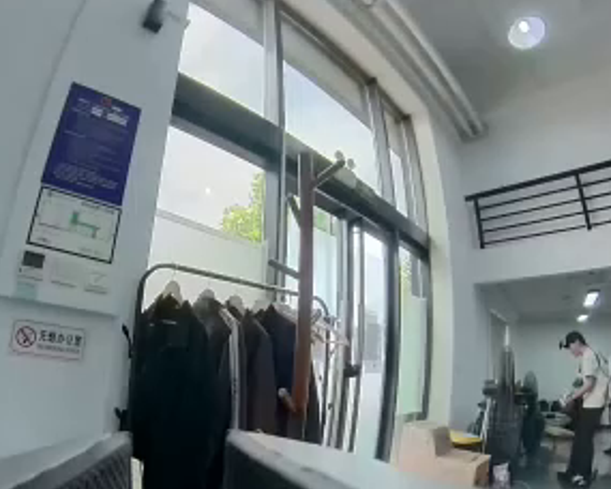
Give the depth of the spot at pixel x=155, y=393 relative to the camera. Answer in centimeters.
~87.8 cm

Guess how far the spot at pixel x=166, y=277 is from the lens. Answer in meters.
~1.158 m

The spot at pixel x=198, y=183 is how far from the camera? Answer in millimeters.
~1744 mm

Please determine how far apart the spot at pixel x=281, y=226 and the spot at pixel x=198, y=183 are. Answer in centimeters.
~59.9 cm

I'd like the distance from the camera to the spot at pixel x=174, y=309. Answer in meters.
~1.016 m

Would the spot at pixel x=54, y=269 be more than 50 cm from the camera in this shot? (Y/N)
Y

